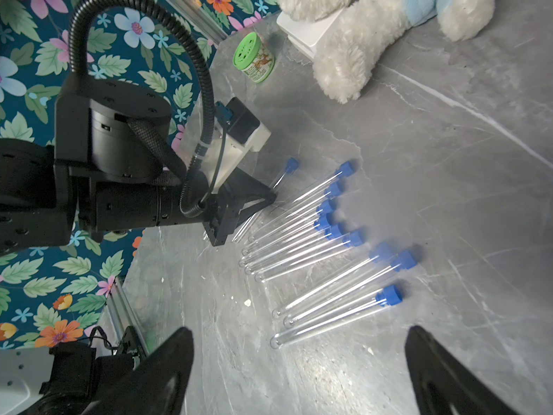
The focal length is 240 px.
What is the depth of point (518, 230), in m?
0.17
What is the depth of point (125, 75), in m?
0.61
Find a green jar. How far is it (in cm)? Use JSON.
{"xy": [252, 59], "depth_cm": 43.0}
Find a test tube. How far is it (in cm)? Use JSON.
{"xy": [385, 299], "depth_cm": 20.7}
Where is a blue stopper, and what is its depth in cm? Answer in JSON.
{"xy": [404, 261], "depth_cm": 21.6}
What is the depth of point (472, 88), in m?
0.22
